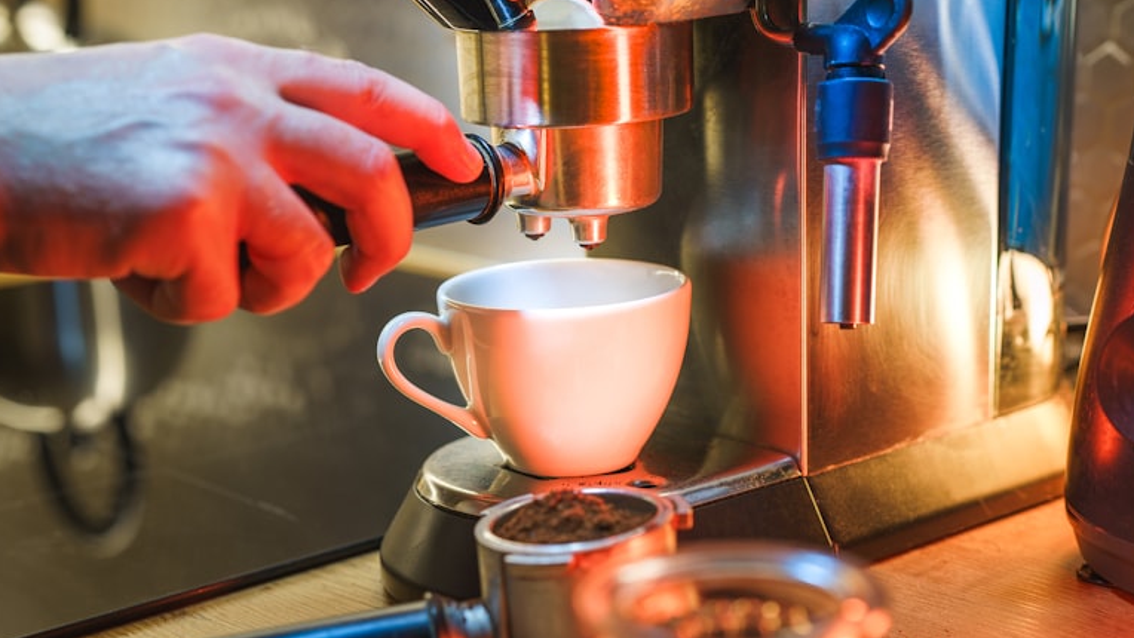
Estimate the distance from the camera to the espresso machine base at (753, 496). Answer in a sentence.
The espresso machine base at (753, 496) sits about 89.1 cm away.
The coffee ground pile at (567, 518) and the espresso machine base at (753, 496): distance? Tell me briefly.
~13.7 cm
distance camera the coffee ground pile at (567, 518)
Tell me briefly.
Roughly 77.2 cm.
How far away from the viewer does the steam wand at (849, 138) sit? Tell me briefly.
Somewhere near 79.9 cm.
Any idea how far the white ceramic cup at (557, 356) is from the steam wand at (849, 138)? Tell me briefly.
Somewhere around 13.4 cm.
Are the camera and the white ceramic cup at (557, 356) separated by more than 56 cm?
yes
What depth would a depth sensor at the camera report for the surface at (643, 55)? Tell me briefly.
Maybe 84.0 cm.
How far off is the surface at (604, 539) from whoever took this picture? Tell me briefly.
Somewhere near 75.5 cm.
